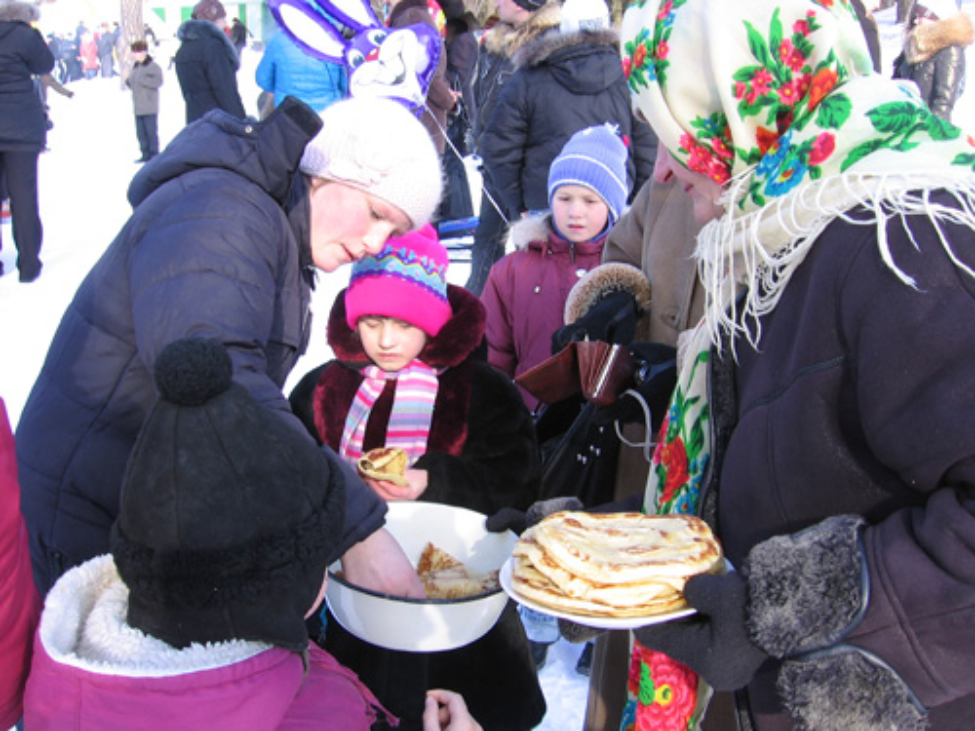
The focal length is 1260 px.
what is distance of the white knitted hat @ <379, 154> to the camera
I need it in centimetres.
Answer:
182.5 cm
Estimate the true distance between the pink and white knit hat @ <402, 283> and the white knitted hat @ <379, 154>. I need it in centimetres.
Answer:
39.1 cm
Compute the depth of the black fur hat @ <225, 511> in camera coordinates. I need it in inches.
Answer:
51.3 in
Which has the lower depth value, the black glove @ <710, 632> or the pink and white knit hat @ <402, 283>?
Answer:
The black glove
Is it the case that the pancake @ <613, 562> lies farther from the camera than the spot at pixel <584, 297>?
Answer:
No
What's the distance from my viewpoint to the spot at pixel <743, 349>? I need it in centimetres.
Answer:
148.5 cm
